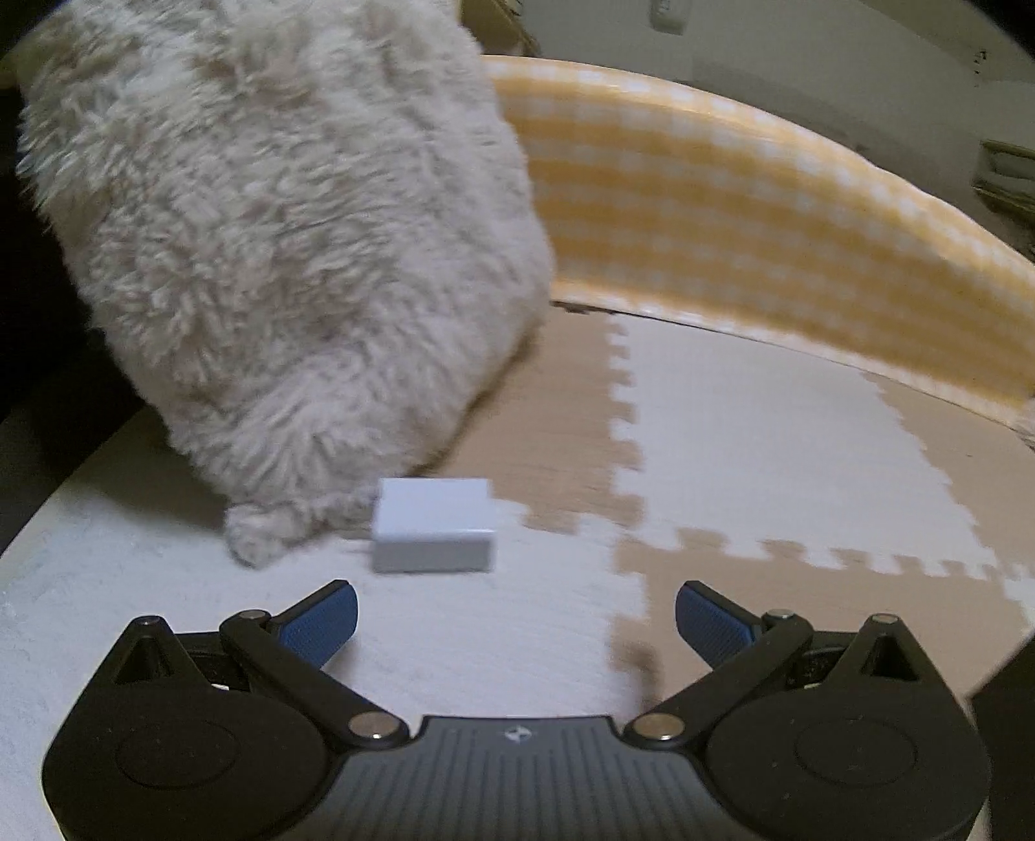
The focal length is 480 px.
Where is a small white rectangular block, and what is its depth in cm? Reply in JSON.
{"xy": [432, 524], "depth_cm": 18.1}
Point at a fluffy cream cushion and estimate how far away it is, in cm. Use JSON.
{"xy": [285, 259], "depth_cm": 14.7}
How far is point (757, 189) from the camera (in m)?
0.325
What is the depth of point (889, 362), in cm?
41.6
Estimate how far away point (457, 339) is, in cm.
22.0
